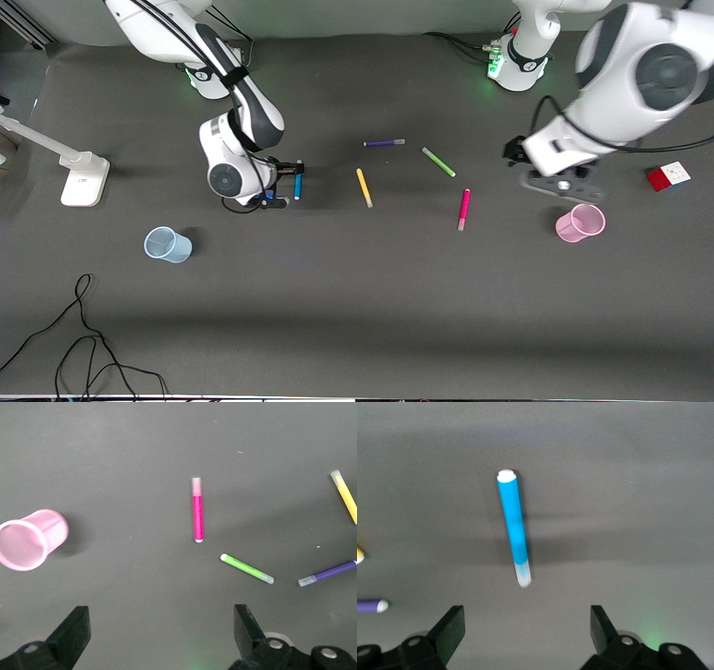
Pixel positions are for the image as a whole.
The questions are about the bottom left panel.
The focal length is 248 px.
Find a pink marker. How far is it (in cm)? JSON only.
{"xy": [197, 508], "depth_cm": 49.4}
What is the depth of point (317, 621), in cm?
59.2
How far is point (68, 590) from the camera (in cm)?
55.1
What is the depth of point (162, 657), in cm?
61.1
